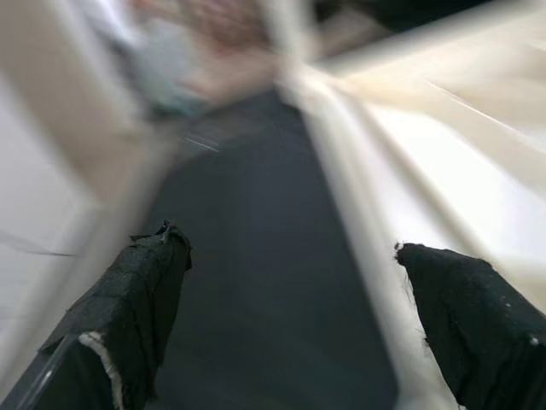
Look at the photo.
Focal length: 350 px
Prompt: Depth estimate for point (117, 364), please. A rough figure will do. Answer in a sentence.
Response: From the lens, point (117, 364) is about 6 centimetres away.

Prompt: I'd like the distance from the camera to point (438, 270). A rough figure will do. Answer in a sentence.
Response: The range from the camera to point (438, 270) is 8 centimetres.

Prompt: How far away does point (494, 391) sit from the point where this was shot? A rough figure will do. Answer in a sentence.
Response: The depth of point (494, 391) is 6 centimetres.

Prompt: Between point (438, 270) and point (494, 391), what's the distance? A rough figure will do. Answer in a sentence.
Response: The distance separating point (438, 270) and point (494, 391) is roughly 3 centimetres.

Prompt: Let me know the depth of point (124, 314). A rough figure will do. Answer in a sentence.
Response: The depth at point (124, 314) is 6 centimetres.

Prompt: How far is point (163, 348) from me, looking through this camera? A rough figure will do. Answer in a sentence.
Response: From the viewpoint of this photo, point (163, 348) is 8 centimetres away.

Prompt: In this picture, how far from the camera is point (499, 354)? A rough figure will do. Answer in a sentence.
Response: The depth of point (499, 354) is 6 centimetres.

